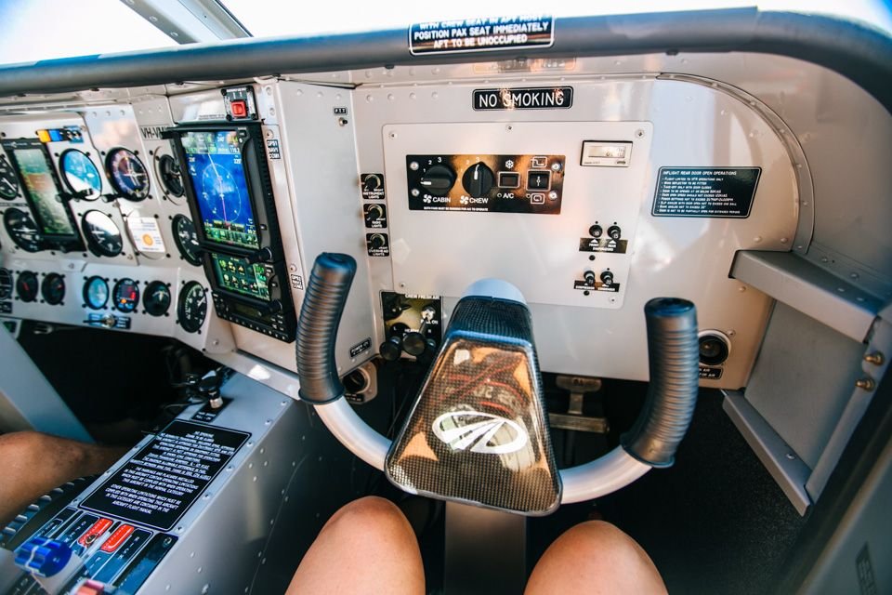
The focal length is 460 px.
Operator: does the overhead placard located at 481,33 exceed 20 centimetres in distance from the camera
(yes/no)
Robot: yes
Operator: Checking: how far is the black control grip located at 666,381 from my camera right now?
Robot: 32.2 centimetres
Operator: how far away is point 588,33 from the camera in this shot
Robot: 37.3 centimetres
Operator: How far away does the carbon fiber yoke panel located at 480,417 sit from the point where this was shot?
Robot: 35.6 centimetres
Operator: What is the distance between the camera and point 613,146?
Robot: 53.6 centimetres
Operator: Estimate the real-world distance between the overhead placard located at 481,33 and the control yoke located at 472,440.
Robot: 33.2 centimetres
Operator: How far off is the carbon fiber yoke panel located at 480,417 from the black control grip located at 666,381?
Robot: 13.6 centimetres
